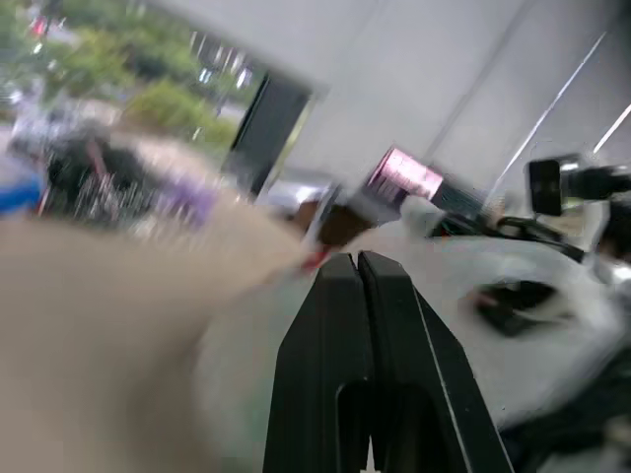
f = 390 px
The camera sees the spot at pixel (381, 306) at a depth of 2.7 in.
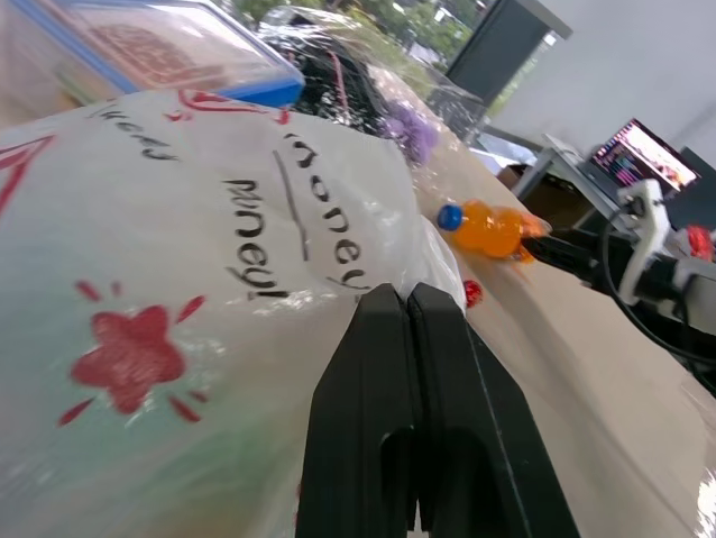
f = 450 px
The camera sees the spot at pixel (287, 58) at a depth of 17.2 in.
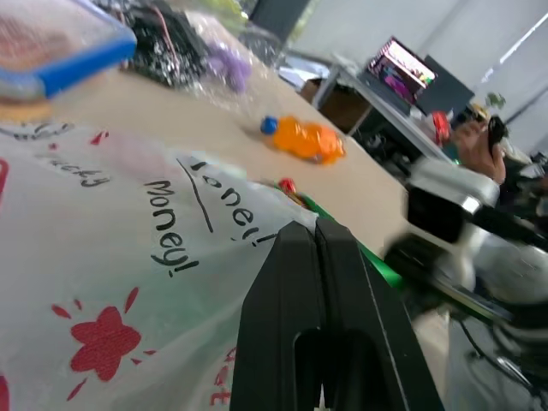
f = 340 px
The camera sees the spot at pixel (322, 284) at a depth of 2.8 in.
